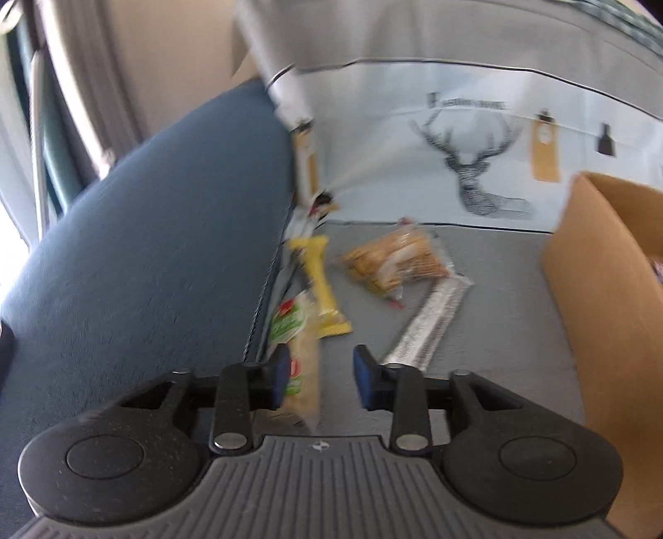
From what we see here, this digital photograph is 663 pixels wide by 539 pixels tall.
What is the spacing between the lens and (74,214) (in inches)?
6.23

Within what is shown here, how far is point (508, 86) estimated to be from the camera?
0.359 metres

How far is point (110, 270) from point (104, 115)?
0.669 metres

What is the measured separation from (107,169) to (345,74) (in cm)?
47.0

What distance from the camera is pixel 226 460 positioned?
0.052 metres

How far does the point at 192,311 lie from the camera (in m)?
0.170

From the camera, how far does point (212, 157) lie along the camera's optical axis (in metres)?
0.244

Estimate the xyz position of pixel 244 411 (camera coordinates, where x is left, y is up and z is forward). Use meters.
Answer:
(0.020, -0.034, 0.072)

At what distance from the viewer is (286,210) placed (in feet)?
1.220

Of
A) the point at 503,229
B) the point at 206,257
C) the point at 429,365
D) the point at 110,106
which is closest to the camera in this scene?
the point at 206,257

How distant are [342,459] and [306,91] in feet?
1.609

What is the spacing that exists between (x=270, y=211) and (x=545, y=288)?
0.318 m

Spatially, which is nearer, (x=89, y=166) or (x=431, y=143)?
(x=431, y=143)

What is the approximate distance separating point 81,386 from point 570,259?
38.7 cm

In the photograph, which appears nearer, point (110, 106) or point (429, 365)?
point (429, 365)

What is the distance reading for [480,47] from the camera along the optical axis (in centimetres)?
34.2

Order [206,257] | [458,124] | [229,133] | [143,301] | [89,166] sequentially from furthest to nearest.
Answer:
[89,166] > [458,124] > [229,133] > [206,257] > [143,301]

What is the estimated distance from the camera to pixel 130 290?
0.459ft

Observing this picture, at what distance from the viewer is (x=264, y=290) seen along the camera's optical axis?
29.1 cm

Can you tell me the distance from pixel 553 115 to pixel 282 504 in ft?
1.979

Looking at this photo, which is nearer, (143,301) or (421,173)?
(143,301)

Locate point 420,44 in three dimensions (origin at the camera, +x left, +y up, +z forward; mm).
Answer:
(-152, 362, 359)

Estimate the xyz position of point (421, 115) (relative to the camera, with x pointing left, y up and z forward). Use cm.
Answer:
(-15.2, 25.0, 41.1)
